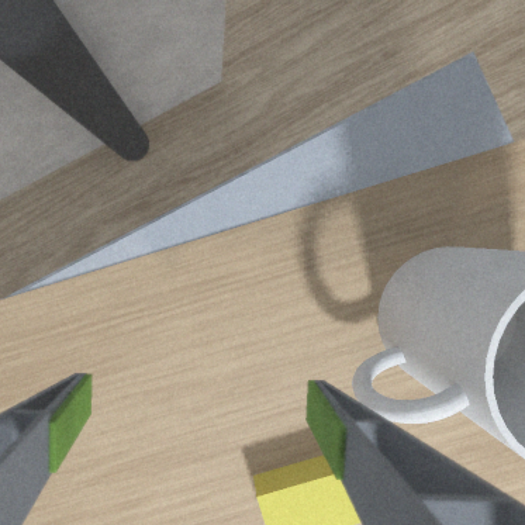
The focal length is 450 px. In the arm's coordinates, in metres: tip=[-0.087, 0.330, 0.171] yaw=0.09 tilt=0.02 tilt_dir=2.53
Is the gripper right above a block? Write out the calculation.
Block: pixel (303, 500)
Going straight down, the gripper lands at: (207, 309)
Error right in the image ≈ 0.061 m
Error up in the image ≈ -0.108 m
Image right, in the arm's axes = (cos(yaw), sin(yaw)) = (cos(0.09), sin(0.09)) = (0.996, 0.090)
Image up, in the arm's axes = (-sin(yaw), cos(yaw)) = (-0.090, 0.996)
Move = error right × image right + error up × image up = 0.061 × (0.996, 0.090) + (-0.108) × (-0.090, 0.996) = (0.070, -0.102) m
Target = tip + move = (-0.087, 0.330) + (0.070, -0.102) = (-0.017, 0.228) m
Length of the move = √(0.070² + (-0.102)²) = 0.124 m
Lined up (within 0.02 m)? 0.124 ≥ 0.02, so no
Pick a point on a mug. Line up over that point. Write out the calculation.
Mug: pixel (460, 335)
Going straight down, the gripper lands at: (207, 309)
Error right in the image ≈ 0.107 m
Error up in the image ≈ 0.009 m (measured in the arm's xy plane; from this camera angle, the point appears below the landing spot)
Image right, in the arm's axes = (cos(yaw), sin(yaw)) = (cos(0.09), sin(0.09)) = (0.996, 0.090)
Image up, in the arm's axes = (-sin(yaw), cos(yaw)) = (-0.090, 0.996)
Move = error right × image right + error up × image up = 0.107 × (0.996, 0.090) + 0.009 × (-0.090, 0.996) = (0.106, 0.019) m
Target = tip + move = (-0.087, 0.330) + (0.106, 0.019) = (0.019, 0.349) m
Length of the move = √(0.106² + 0.019²) = 0.108 m
Lined up already (within 0.02 m)? 0.108 ≥ 0.02, so no
